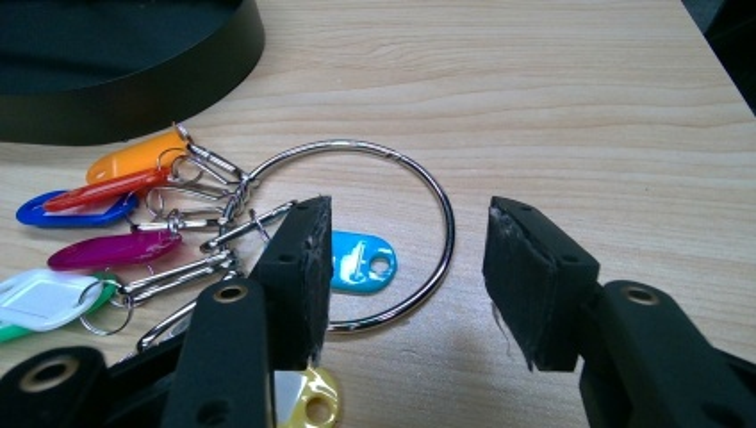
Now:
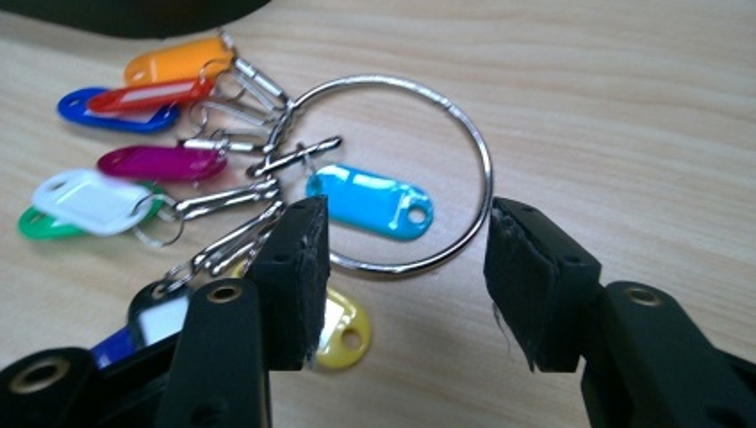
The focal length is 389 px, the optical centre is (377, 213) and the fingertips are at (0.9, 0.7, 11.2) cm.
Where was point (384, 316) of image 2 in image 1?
[353, 378]
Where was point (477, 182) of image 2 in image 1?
[439, 223]
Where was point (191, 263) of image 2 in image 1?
[138, 345]
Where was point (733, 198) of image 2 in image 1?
[705, 199]
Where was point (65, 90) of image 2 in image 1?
[28, 197]
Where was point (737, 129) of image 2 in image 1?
[689, 136]
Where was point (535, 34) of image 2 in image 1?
[476, 84]
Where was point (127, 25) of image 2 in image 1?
[92, 132]
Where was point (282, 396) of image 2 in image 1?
out of view
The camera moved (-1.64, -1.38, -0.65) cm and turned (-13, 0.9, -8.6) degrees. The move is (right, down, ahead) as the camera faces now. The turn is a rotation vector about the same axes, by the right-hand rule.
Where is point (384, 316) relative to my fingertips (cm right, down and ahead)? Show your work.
Match in image 1: (353, 378)
Lens distortion: small
Without the rotation = (353, 378) rotated by (13, -0.9, 8.6) degrees = (332, 277)
Shift in x = 332 - 384 = -52 px
Pixels from centre = 332 - 377 = -45 px
Depth = (focal length × move right - pixels from centre × move ahead) / shift = (389 × (-1.64) - (-45) × (-0.65)) / (-52) = (-637.96 - 29.25) / (-52) = -667.21 / (-52) = 12.8 cm
Right of the camera = (x - centre x) × depth / focal length = (384 - 377) × 12.8 / 389 = 0.2 cm
Down from the camera = (y - centre y) × depth / focal length = (316 - 213) × 12.8 / 389 = 3.4 cm
From the fingertips = (right, down, depth) - fingertips = (0.2, 3.4, 12.8) - (0.9, 0.7, 11.2) = (-0.7, 2.7, 1.6) cm
Between the fingers? no
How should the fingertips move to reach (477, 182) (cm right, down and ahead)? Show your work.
Match in image 1: (439, 223)
Lens distortion: small
Without the rotation = (439, 223) rotated by (13, -0.9, 8.6) degrees = (438, 143)
Shift in x = 438 - 477 = -39 px
Pixels from centre = 438 - 377 = 61 px
Depth = (focal length × move right - pixels from centre × move ahead) / shift = (389 × (-1.64) - 61 × (-0.65)) / (-39) = (-637.96 - (-39.65)) / (-39) = -598.31 / (-39) = 15.3 cm
Right of the camera = (x - centre x) × depth / focal length = (477 - 377) × 15.3 / 389 = 3.9 cm
Down from the camera = (y - centre y) × depth / focal length = (182 - 213) × 15.3 / 389 = -1.2 cm
From the fingertips = (right, down, depth) - fingertips = (3.9, -1.2, 15.3) - (0.9, 0.7, 11.2) = (3.0, -1.9, 4.1) cm
Between the fingers? no
